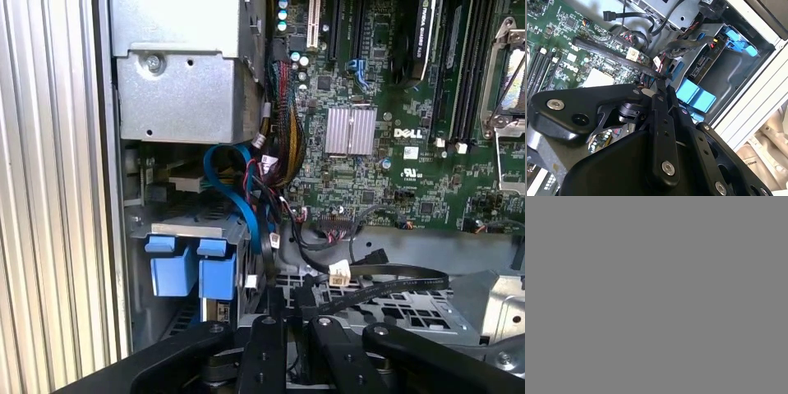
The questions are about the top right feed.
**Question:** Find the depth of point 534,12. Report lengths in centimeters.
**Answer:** I'd say 25.1 centimeters.

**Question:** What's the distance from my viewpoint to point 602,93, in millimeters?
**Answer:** 91 millimeters.

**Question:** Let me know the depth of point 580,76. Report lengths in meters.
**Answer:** About 0.302 meters from the camera.

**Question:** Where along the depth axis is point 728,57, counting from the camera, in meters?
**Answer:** Approximately 0.257 meters.

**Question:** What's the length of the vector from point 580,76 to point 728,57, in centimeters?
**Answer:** 26.2 centimeters

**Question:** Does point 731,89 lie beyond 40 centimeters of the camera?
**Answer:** No.

